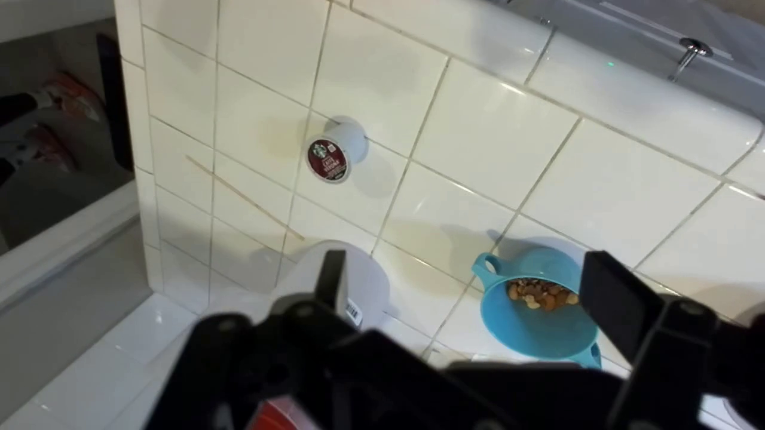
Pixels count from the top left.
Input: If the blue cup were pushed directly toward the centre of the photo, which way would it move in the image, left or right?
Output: left
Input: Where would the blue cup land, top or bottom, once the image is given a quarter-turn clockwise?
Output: bottom
